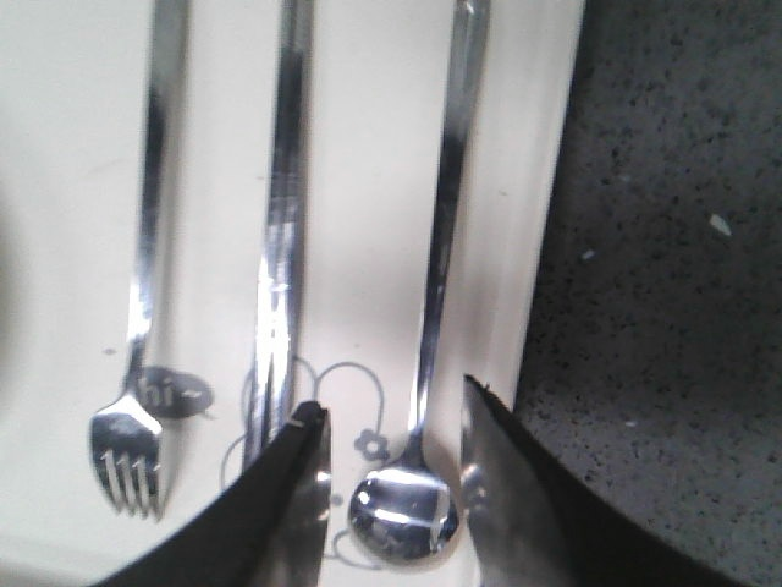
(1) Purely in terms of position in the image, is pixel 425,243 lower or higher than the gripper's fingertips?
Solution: higher
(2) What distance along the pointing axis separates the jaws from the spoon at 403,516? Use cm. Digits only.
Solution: 6.0
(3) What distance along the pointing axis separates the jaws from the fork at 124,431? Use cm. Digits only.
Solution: 6.6
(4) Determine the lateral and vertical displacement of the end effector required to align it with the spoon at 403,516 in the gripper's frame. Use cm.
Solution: right by 0.2 / down by 7.1
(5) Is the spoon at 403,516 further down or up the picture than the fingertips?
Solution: down
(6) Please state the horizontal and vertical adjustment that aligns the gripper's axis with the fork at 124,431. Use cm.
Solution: left by 8.8 / down by 4.3
